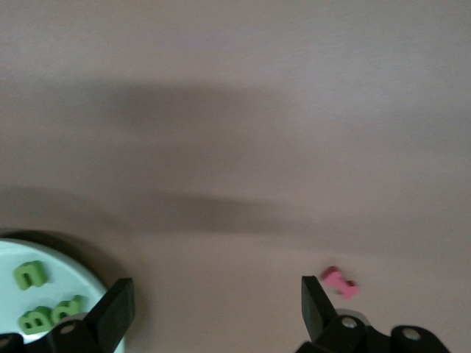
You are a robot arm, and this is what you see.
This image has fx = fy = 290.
Input: How far should you strafe to line up with the small green letter at pixel (30, 273)? Measure in cm.
Output: 17.4 left
Input: How far is it, along the gripper's heading, from the fingertips to the small green letter at pixel (30, 273)? Measure in cm. Digits only.
Output: 8.8
